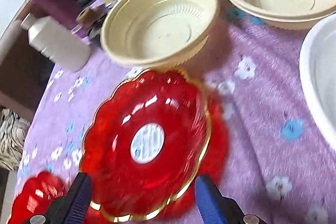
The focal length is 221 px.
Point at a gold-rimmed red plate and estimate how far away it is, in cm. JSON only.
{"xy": [146, 139], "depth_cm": 24.1}
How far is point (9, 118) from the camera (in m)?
2.235
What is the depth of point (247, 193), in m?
0.148
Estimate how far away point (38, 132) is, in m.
0.428
